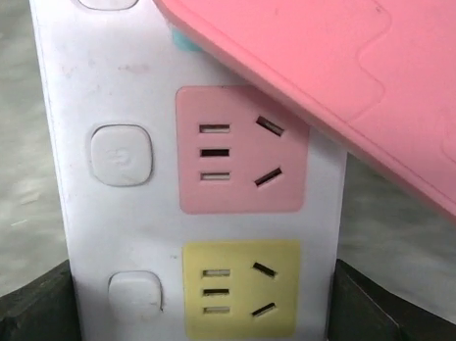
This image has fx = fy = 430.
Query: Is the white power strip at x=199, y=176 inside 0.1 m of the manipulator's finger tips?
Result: yes
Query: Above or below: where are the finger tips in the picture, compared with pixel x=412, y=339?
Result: above
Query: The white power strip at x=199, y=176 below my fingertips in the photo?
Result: no
